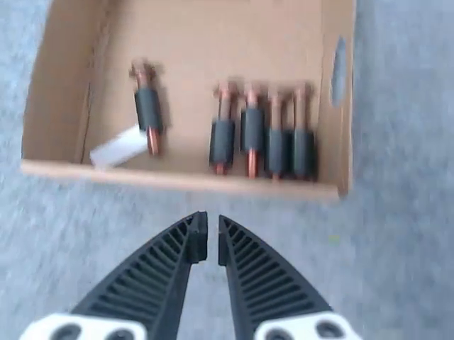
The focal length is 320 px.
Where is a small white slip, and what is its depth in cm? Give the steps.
Pixel: (117, 149)
Edges: (92, 162), (145, 136)
Size in the image = √((145 − 92)² + (162 − 136)²) = 59 px
Actual size ≈ 4.6 cm
Distance = focal length × actual size / size in the image = 320 × 4.6 / 59 = 24.9 cm
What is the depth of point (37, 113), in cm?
20.2
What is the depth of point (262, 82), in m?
0.256
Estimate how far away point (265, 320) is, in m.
0.081
